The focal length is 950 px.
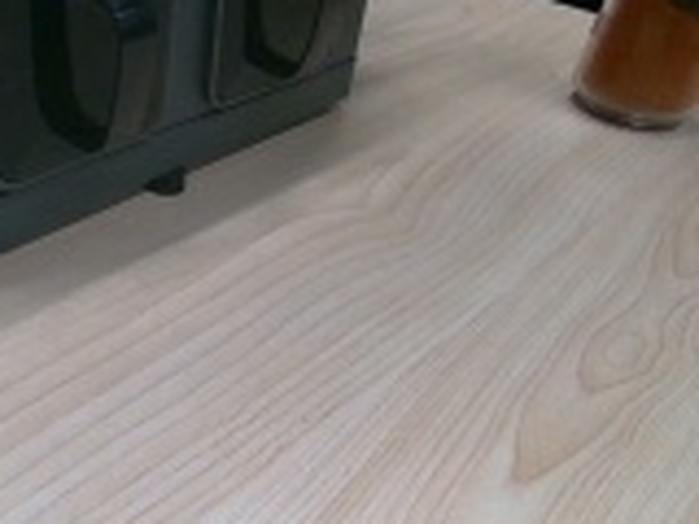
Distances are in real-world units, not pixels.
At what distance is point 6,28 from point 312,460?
0.161m

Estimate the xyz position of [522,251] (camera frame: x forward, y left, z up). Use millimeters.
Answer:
(400, -66, 4)

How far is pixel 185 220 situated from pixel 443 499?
163 mm

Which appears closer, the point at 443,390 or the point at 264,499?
the point at 264,499

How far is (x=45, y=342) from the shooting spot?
29.1 cm

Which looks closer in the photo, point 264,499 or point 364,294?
point 264,499

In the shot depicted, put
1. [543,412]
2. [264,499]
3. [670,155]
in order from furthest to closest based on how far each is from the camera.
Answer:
[670,155] → [543,412] → [264,499]

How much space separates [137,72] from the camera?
31.0cm

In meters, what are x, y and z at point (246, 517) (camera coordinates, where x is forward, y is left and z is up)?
(0.245, 0.027, -0.067)

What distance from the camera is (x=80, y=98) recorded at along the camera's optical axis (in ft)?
1.025

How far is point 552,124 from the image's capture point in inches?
20.51

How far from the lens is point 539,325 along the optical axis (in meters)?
0.353

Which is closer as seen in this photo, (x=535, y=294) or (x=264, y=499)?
(x=264, y=499)

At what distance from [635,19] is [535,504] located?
1.024ft

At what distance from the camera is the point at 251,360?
30.4 centimetres

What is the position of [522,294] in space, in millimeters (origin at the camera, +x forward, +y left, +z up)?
(370, -61, -13)

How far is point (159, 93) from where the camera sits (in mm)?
350

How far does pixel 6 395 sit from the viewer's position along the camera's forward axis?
26.6 cm

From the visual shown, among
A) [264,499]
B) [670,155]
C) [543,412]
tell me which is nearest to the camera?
[264,499]

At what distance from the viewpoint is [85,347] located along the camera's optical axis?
0.963 feet

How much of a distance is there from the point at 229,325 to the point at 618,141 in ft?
0.903

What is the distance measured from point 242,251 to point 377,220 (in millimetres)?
66

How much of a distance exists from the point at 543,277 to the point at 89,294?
0.174 metres
